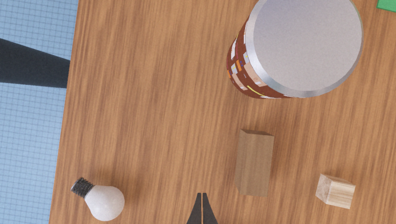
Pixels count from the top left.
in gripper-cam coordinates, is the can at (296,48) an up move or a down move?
up

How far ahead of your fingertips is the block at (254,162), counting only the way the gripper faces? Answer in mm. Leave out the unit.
84

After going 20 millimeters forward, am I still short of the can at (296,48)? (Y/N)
N

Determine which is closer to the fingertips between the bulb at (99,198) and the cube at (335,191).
bulb

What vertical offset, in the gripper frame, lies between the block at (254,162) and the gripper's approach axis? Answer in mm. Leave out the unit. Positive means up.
2

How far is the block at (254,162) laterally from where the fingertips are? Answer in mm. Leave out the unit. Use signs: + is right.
48

